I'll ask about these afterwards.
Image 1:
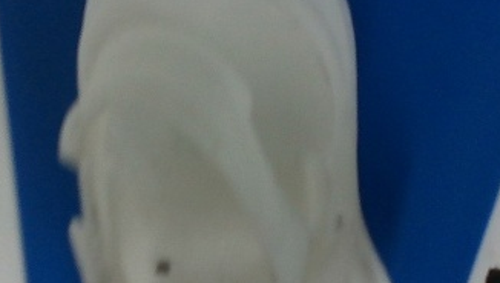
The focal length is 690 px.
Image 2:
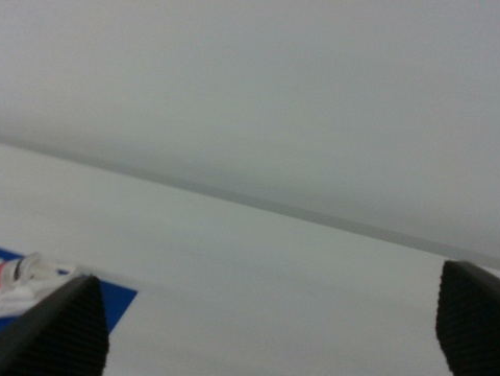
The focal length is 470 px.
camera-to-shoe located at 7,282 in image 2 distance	43 cm
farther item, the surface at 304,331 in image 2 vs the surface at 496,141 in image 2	the surface at 496,141 in image 2
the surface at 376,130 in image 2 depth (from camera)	64 cm
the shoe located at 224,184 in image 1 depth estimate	13 cm
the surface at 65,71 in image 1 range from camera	13 cm
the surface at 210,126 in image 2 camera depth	69 cm
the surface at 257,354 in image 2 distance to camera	46 cm
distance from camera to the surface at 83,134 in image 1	13 cm
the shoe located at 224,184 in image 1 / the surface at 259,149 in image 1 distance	1 cm
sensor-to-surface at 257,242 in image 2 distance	61 cm
